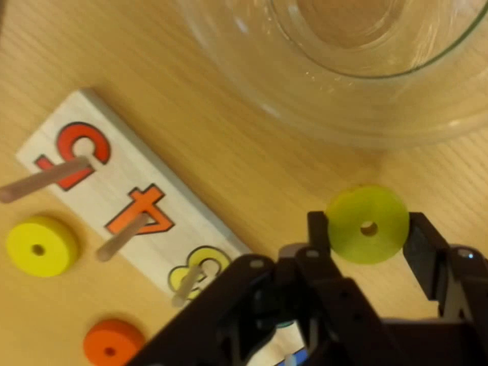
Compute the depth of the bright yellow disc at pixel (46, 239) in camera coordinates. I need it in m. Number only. 0.212
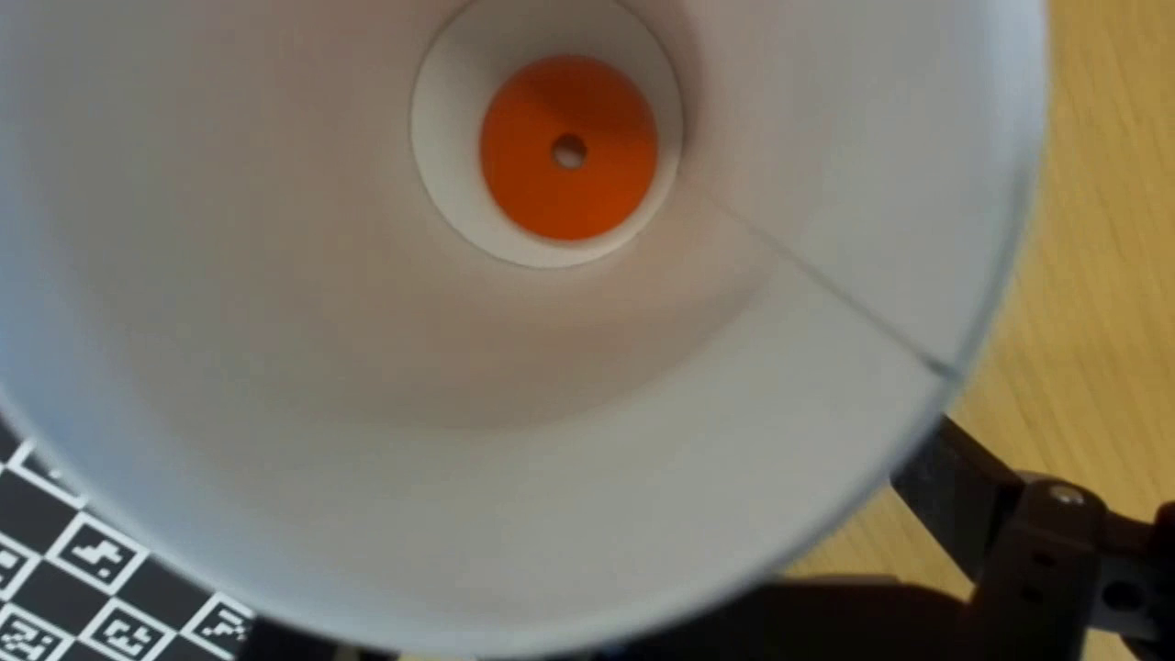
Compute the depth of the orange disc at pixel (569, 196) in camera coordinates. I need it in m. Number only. 0.147
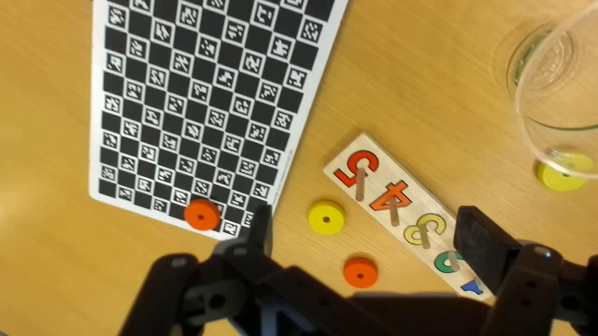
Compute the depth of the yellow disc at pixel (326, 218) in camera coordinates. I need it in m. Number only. 0.353
